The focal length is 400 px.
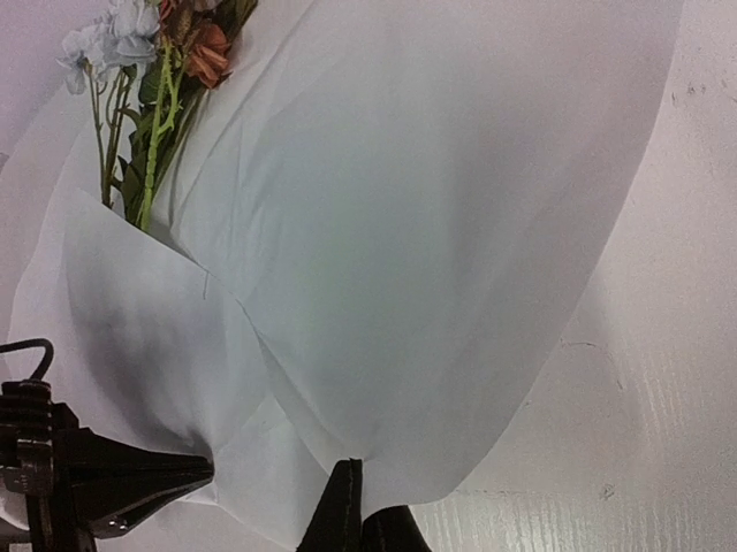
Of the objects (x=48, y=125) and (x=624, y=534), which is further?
(x=48, y=125)

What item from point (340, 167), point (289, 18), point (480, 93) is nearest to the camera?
point (480, 93)

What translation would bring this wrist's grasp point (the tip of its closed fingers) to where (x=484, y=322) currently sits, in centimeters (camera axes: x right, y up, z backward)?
(4.8, 3.2, -6.2)

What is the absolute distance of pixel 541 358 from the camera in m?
0.144

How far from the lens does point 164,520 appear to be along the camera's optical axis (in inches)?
8.56

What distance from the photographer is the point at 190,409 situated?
0.704ft

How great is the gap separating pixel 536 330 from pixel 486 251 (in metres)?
0.039

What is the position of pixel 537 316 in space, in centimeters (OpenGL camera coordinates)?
(7.1, -1.6, -14.7)

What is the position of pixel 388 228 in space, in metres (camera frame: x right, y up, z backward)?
(0.013, 0.022, -0.181)

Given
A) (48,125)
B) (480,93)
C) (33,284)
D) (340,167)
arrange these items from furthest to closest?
1. (48,125)
2. (33,284)
3. (340,167)
4. (480,93)

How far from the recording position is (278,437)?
0.189 meters

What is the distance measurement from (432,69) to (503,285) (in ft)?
0.387

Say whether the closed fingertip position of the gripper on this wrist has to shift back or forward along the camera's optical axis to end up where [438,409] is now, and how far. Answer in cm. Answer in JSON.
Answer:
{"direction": "forward", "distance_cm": 6.7}

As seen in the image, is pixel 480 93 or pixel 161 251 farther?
pixel 161 251

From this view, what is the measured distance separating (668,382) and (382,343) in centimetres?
12.5

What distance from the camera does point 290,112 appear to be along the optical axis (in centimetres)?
22.1

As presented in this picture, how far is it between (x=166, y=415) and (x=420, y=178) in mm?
207

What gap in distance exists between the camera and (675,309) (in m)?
0.122

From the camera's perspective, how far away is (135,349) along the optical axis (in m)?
0.241

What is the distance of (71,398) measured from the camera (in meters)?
0.286

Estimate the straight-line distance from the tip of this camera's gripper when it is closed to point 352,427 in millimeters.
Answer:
85

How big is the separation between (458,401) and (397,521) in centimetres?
9.1

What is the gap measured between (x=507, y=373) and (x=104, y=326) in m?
0.279

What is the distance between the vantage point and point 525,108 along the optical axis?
0.161 meters

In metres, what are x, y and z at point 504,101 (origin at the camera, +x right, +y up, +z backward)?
(0.068, 0.082, -0.166)

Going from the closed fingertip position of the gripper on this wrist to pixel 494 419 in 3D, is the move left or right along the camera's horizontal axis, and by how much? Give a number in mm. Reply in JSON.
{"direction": "right", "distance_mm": 53}

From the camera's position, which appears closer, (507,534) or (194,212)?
(507,534)
